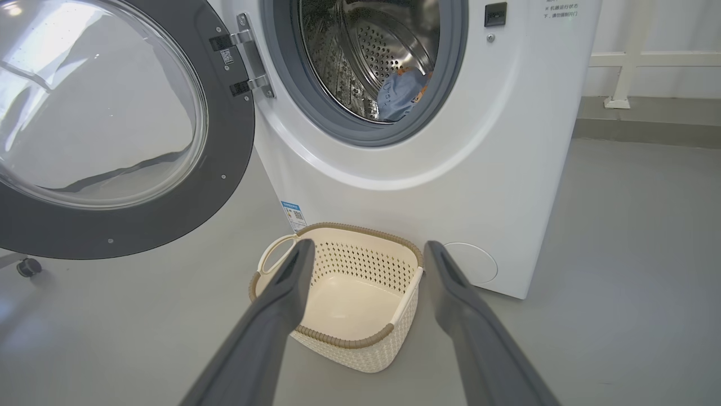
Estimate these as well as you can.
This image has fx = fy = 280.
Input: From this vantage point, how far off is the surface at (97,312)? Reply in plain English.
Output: The surface at (97,312) sits 685 mm from the camera.
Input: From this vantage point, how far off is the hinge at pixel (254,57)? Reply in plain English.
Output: The hinge at pixel (254,57) sits 470 mm from the camera.
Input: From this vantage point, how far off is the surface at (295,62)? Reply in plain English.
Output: The surface at (295,62) sits 479 mm from the camera.
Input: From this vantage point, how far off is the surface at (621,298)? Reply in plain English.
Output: The surface at (621,298) sits 442 mm from the camera.
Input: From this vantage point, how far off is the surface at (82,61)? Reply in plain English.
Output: The surface at (82,61) sits 310 mm from the camera.
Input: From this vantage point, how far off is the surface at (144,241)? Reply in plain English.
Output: The surface at (144,241) sits 442 mm from the camera.
